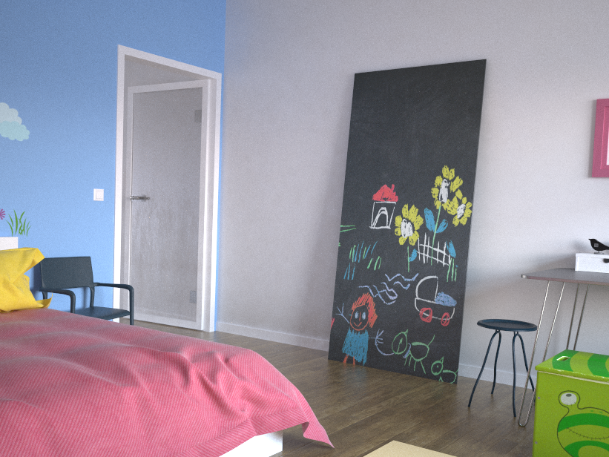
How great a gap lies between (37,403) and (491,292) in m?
2.94

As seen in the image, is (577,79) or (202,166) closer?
(577,79)

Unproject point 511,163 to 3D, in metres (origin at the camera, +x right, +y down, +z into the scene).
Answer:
(1.27, -0.40, 4.05)

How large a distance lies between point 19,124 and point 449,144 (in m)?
2.67

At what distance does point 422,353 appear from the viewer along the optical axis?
13.6 ft

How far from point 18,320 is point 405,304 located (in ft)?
7.63

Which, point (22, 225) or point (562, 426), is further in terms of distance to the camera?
point (22, 225)

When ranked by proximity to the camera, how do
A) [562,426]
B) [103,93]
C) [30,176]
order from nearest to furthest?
[562,426] < [30,176] < [103,93]

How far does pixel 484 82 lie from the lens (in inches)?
162

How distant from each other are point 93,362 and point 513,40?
3.12 m

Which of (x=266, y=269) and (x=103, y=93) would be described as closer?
(x=103, y=93)

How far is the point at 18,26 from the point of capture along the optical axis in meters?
4.01

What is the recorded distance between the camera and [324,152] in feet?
16.0

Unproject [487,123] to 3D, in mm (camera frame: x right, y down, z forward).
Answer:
(1149, -657, 4142)

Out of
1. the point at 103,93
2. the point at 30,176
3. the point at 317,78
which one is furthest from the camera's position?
the point at 317,78

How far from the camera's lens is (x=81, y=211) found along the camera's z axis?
173 inches

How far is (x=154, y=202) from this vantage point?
5.74m

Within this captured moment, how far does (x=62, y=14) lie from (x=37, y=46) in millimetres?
295

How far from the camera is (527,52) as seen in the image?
400 centimetres

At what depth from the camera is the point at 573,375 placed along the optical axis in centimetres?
262

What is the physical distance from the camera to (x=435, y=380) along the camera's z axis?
13.4 ft

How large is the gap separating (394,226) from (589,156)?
1258 millimetres

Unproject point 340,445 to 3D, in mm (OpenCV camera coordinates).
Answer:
(157, 956, 2858)
